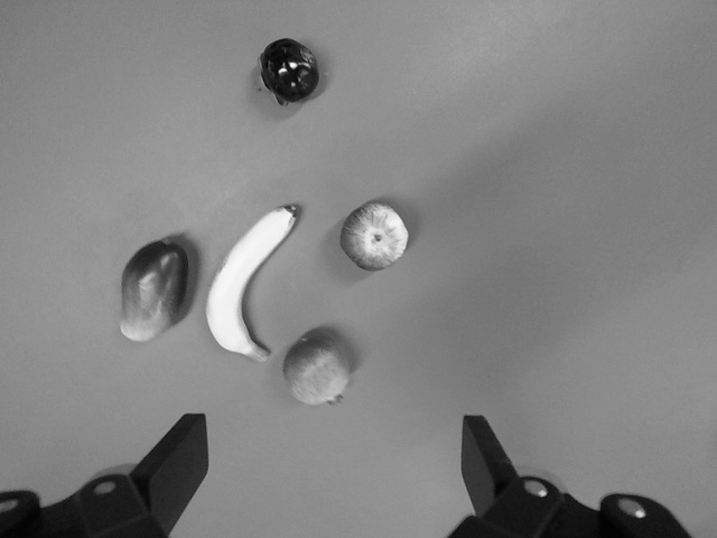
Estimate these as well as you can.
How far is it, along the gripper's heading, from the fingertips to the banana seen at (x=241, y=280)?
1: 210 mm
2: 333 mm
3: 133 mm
2
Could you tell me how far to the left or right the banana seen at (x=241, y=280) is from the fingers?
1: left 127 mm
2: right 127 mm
1
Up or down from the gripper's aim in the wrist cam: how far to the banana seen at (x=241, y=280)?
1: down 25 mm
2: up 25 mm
2
